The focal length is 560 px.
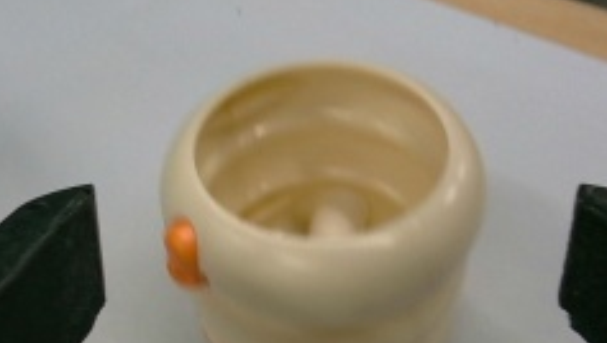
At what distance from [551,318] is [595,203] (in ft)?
0.551

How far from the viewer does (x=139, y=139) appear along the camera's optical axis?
0.323 metres

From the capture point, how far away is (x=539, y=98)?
0.335 metres

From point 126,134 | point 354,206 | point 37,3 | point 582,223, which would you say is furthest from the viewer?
point 37,3

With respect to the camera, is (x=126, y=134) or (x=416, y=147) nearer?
(x=416, y=147)

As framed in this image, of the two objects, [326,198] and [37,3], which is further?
[37,3]

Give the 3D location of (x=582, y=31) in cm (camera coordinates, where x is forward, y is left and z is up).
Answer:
(41.8, -20.6, 10.3)

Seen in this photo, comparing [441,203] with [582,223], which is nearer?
[582,223]

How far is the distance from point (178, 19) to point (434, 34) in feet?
0.613

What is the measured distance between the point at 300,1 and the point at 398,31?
83 mm

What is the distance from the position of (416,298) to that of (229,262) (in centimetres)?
5.4

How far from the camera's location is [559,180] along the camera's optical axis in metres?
0.289

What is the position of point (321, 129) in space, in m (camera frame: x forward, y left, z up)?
(0.217, -0.007, 0.016)

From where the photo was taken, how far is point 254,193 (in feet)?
0.730

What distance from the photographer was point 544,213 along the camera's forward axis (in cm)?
27.5

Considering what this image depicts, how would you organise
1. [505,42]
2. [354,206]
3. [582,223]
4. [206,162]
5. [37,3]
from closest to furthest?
[582,223] → [206,162] → [354,206] → [505,42] → [37,3]

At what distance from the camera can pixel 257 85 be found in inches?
7.77

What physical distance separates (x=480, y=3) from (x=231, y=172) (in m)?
0.324

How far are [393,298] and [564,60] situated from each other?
10.72 inches

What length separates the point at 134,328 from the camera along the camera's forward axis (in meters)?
0.239

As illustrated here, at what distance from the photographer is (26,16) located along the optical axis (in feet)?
1.403

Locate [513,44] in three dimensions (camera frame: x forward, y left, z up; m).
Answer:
(0.374, -0.139, 0.084)

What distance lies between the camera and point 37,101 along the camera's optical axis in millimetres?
353
